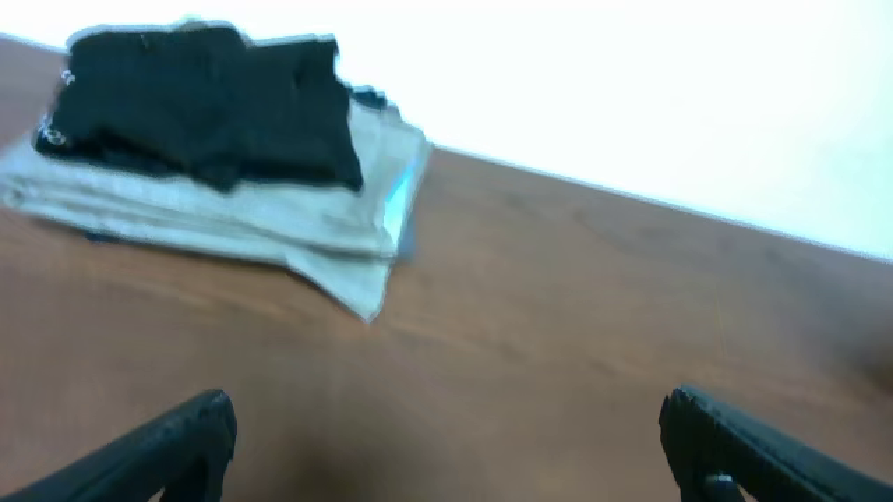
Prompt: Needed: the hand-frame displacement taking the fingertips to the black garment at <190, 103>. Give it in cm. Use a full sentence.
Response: Getting the fingertips onto the black garment at <190, 103> requires moving 18.6 cm to the left, 2.6 cm up and 26.5 cm forward.

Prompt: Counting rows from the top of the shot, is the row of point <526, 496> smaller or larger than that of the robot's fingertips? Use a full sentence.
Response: The row number is larger for point <526, 496>.

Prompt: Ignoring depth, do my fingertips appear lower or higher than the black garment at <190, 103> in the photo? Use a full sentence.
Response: In the photo, the fingertips appear lower than the black garment at <190, 103>.

